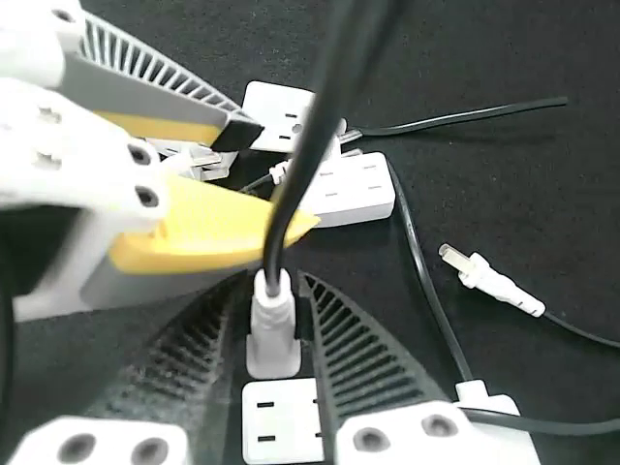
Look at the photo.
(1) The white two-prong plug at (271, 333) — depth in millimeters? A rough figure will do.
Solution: 120 millimetres or so.
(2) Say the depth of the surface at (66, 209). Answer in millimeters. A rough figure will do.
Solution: The camera is 79 millimetres from the surface at (66, 209).
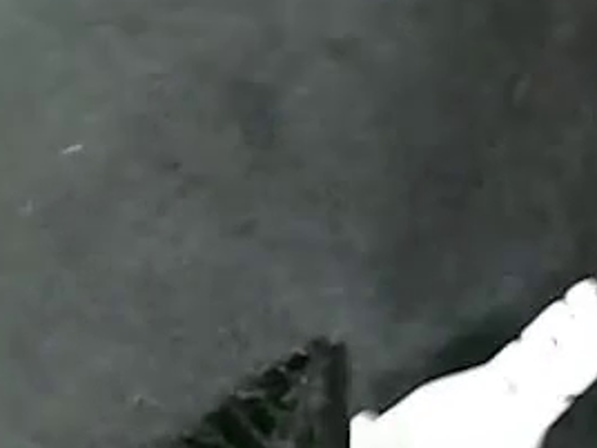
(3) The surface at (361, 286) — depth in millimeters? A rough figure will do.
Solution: 132 millimetres or so.
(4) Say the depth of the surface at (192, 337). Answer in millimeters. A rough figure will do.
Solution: The camera is 146 millimetres from the surface at (192, 337).
